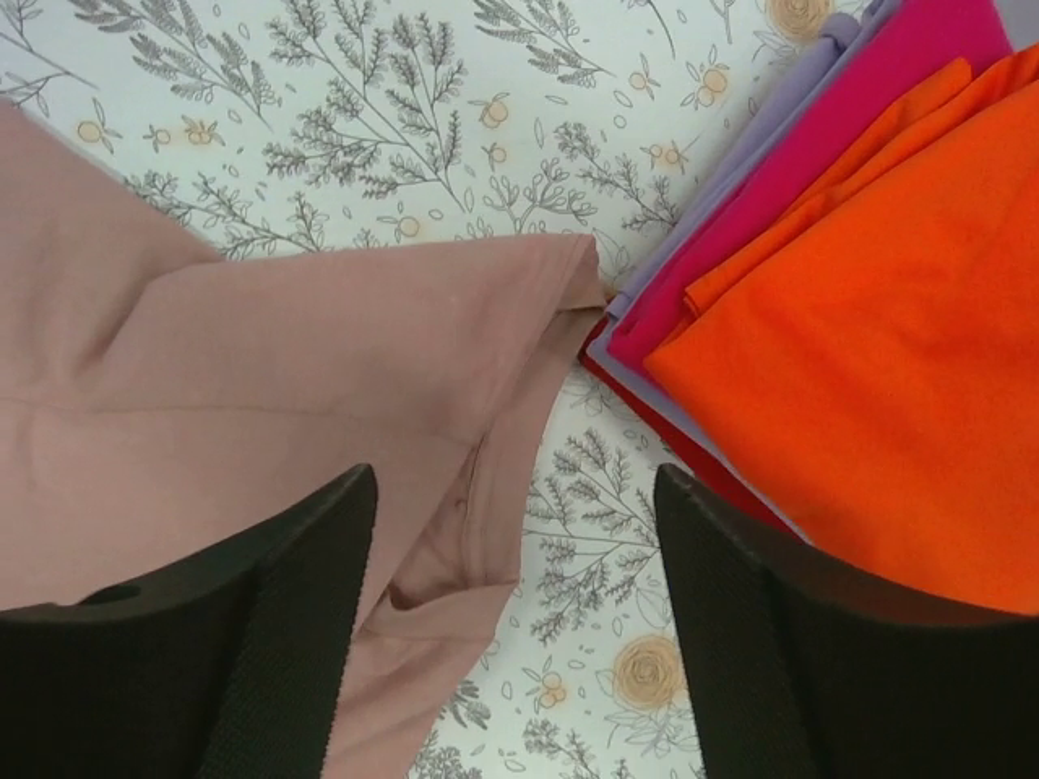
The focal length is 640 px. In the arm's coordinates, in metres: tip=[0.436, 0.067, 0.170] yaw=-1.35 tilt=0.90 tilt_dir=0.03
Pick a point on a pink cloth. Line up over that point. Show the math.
Pink cloth: pixel (185, 390)
Going straight down, the gripper lands at: (444, 440)
Offset right in the image ≈ -0.106 m
Offset up in the image ≈ 0.022 m
Image right, in the arm's axes = (cos(yaw), sin(yaw)) = (cos(-1.35), sin(-1.35)) = (0.219, -0.976)
Image up, in the arm's axes = (-sin(yaw), cos(yaw)) = (0.976, 0.219)
Move = offset right × image right + offset up × image up = -0.106 × (0.219, -0.976) + 0.022 × (0.976, 0.219) = (-0.002, 0.108) m
Goal = tip + move = (0.436, 0.067) + (-0.002, 0.108) = (0.434, 0.175) m
Length of the move = √((-0.002)² + 0.108²) = 0.108 m
Lined up before moving (within 0.02 m)? 0.108 ≥ 0.02, so no
